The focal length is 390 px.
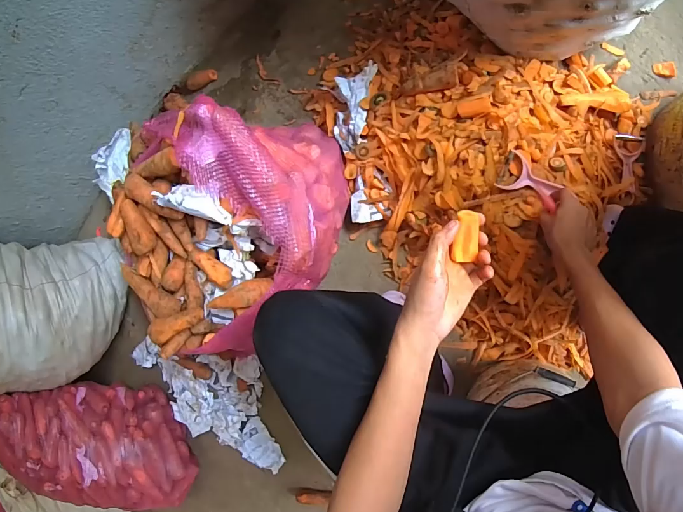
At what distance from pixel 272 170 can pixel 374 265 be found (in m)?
0.32

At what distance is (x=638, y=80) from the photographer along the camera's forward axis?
0.54 meters

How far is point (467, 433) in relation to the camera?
1.198 ft

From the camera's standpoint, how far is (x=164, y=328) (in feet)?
2.00

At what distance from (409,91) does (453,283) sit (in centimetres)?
40.7

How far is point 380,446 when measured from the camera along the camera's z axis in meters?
0.33

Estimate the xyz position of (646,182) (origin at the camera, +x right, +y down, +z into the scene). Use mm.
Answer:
(545, -154, 548)

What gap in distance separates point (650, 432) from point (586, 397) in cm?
13.4

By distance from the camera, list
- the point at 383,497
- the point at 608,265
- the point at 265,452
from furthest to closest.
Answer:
the point at 265,452 > the point at 608,265 > the point at 383,497

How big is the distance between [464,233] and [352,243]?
415 millimetres

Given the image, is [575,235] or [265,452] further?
[265,452]

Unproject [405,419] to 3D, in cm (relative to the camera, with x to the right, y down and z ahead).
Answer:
(5.7, 15.8, 35.0)

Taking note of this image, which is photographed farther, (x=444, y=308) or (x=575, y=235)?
(x=575, y=235)

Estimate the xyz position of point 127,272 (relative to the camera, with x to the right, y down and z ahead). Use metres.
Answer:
(-0.423, 0.021, 0.681)

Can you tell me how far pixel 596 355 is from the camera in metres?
0.31

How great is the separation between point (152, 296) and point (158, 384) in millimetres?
527

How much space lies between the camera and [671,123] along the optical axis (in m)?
0.43

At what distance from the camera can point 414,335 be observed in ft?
1.22

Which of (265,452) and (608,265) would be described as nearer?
(608,265)

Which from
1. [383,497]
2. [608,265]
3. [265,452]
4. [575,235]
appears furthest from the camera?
[265,452]

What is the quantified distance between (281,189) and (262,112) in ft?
1.29

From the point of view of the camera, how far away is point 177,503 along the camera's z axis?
2.978 feet

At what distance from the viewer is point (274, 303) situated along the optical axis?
1.460 feet
